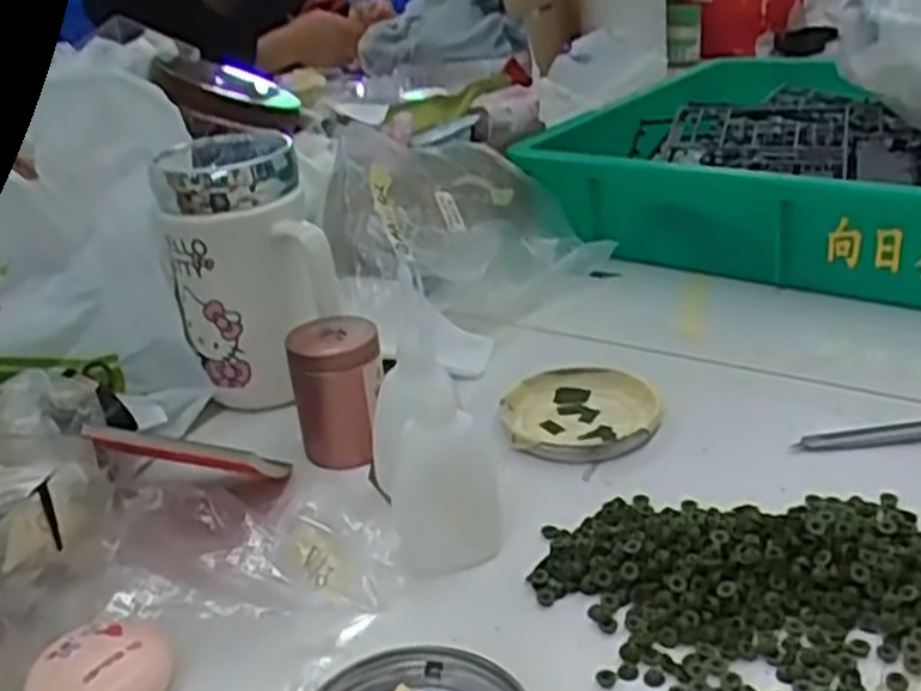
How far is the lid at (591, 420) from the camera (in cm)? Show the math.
Edge pixels: (499, 412), (663, 412)
True size ≈ 8.5 cm
Size in pixels = 663 - 499 = 164 px
Focal length ≈ 950 px
Distance = focal length · true size / size in pixels = 950 · 8.5 / 164 = 49.2 cm
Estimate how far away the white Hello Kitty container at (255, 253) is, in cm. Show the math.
Edge pixels: (224, 135), (282, 406)
True size ≈ 14.9 cm
Size in pixels = √((282 - 224)² + (406 - 135)²) = 277 px
Distance = focal length · true size / size in pixels = 950 · 14.9 / 277 = 51.1 cm
